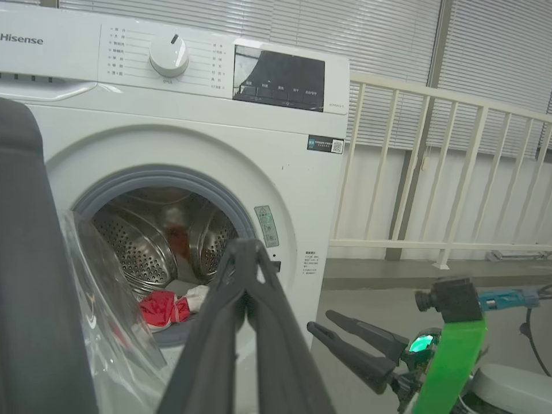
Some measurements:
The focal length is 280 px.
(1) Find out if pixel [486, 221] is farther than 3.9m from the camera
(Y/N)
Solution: N.
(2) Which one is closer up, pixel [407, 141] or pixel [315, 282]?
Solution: Pixel [315, 282].
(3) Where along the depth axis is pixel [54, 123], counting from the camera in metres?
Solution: 0.345m.
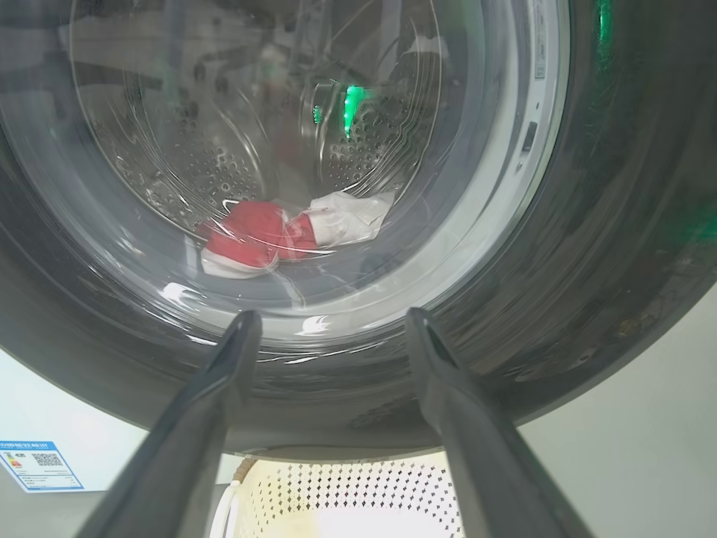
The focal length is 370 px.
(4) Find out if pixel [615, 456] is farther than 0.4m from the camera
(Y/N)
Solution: Y.
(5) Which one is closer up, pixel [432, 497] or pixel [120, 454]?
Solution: Pixel [120, 454].
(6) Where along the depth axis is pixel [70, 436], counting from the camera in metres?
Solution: 0.350m.
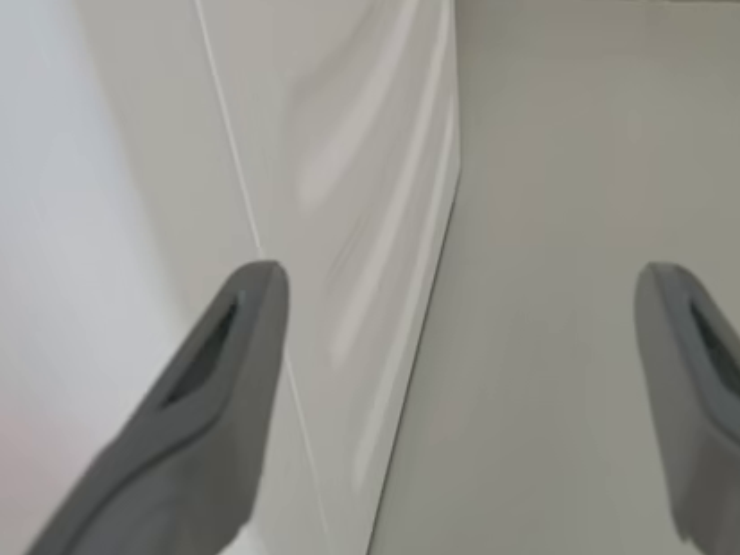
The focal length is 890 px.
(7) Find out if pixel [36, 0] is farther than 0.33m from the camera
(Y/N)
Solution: N.
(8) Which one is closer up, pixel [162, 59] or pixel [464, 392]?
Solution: Pixel [162, 59].
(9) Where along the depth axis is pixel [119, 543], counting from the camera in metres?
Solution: 0.071m.
